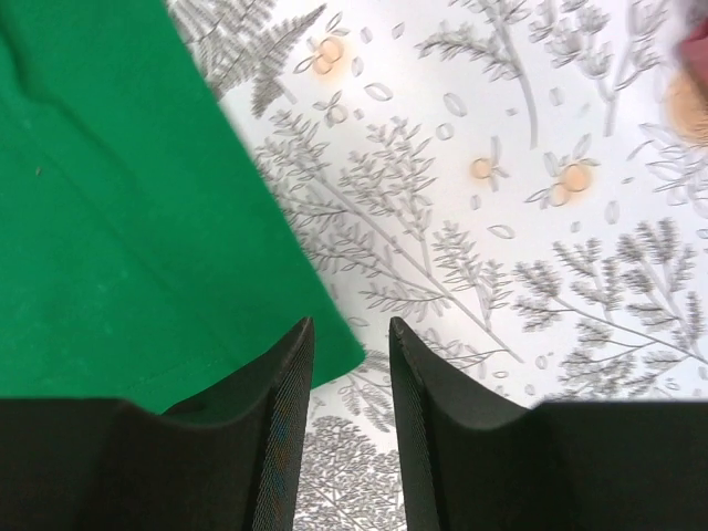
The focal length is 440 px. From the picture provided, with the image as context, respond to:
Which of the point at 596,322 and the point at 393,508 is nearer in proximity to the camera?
the point at 596,322

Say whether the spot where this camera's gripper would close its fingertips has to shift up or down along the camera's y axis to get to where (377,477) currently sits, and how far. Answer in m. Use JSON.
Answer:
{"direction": "down", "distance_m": 0.086}

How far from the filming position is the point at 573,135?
0.601ft

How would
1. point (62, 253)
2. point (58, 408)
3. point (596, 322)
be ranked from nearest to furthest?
1. point (58, 408)
2. point (62, 253)
3. point (596, 322)

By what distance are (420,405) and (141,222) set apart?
145 millimetres

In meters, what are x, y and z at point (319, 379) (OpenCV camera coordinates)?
(-0.016, 0.051, 0.203)

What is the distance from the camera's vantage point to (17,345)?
7.48 inches

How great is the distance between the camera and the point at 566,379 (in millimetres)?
212

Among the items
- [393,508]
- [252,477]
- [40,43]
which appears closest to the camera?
[252,477]

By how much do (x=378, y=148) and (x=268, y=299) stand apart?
0.260ft

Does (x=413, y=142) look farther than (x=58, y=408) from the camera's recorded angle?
Yes

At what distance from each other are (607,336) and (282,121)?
180mm

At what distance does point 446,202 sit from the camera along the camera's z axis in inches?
7.39

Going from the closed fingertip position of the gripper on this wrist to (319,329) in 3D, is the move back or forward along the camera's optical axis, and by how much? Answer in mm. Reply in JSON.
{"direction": "forward", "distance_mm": 42}

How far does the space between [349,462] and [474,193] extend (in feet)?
0.473

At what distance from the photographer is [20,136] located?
0.169 metres

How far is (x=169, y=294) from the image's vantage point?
7.41 inches

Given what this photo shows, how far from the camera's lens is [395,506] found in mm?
225

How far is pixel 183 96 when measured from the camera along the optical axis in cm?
16.6

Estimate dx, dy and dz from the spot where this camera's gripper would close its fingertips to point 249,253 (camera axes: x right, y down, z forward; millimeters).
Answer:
(-42, -26, 33)

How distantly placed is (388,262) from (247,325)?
0.225 ft

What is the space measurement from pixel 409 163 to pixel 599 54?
8.8 centimetres

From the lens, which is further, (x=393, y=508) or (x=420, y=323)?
(x=393, y=508)

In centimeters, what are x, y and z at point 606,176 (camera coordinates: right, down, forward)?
(11.0, -4.1, 18.8)

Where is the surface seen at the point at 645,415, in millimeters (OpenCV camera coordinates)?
(22, 11, 33)

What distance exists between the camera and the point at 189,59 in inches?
6.45

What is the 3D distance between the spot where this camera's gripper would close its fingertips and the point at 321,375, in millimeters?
62
